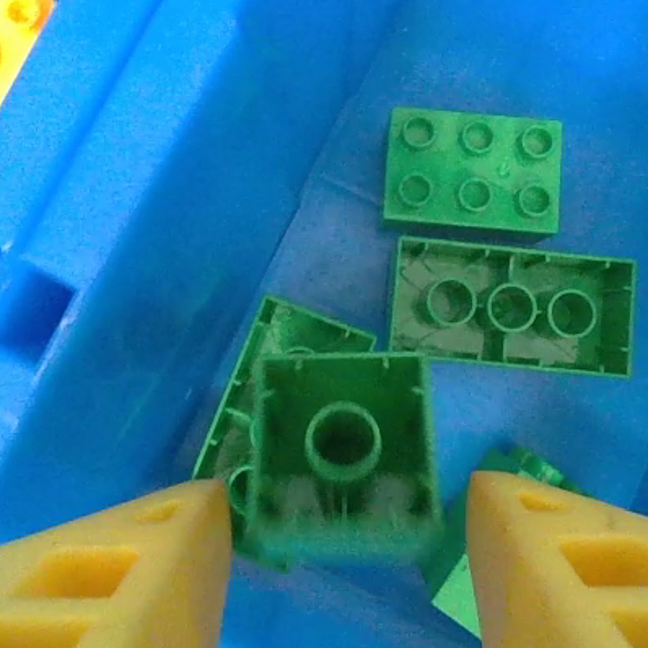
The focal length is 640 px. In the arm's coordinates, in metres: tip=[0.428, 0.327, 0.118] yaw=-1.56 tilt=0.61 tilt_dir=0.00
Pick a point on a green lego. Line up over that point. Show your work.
Green lego: at (287, 329)
Where the gripper would land: (349, 503)
Gap right in the picture ≈ -0.016 m
Gap up in the picture ≈ 0.031 m
Picture right, in the arm's axes = (cos(yaw), sin(yaw)) = (cos(-1.56), sin(-1.56)) = (0.011, -1.000)
Picture up, in the arm's axes = (-sin(yaw), cos(yaw)) = (1.000, 0.011)
Move = gap right × picture right + gap up × picture up = -0.016 × (0.011, -1.000) + 0.031 × (1.000, 0.011) = (0.031, 0.016) m
Goal = tip + move = (0.428, 0.327) + (0.031, 0.016) = (0.459, 0.343) m
Length of the move = √(0.031² + 0.016²) = 0.035 m
Lined up to begin with (within 0.02 m)? 0.035 ≥ 0.02, so no
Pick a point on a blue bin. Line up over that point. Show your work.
Blue bin: at (179, 160)
Where the gripper would land: (349, 503)
Gap right in the picture ≈ -0.022 m
Gap up in the picture ≈ 0.048 m
Picture right, in the arm's axes = (cos(yaw), sin(yaw)) = (cos(-1.56), sin(-1.56)) = (0.011, -1.000)
Picture up, in the arm's axes = (-sin(yaw), cos(yaw)) = (1.000, 0.011)
Move = gap right × picture right + gap up × picture up = -0.022 × (0.011, -1.000) + 0.048 × (1.000, 0.011) = (0.048, 0.023) m
Goal = tip + move = (0.428, 0.327) + (0.048, 0.023) = (0.476, 0.350) m
Length of the move = √(0.048² + 0.023²) = 0.053 m
Lined up to begin with (within 0.02 m)? 0.053 ≥ 0.02, so no
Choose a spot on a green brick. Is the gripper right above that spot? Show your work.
Green brick: at (468, 302)
Where the gripper would land: (349, 503)
Gap right in the picture ≈ 0.032 m
Gap up in the picture ≈ 0.038 m
Picture right, in the arm's axes = (cos(yaw), sin(yaw)) = (cos(-1.56), sin(-1.56)) = (0.011, -1.000)
Picture up, in the arm's axes = (-sin(yaw), cos(yaw)) = (1.000, 0.011)
Move = gap right × picture right + gap up × picture up = 0.032 × (0.011, -1.000) + 0.038 × (1.000, 0.011) = (0.038, -0.032) m
Goal = tip + move = (0.428, 0.327) + (0.038, -0.032) = (0.466, 0.295) m
Length of the move = √(0.038² + (-0.032)²) = 0.050 m
Lined up (within 0.02 m)? 0.050 ≥ 0.02, so no
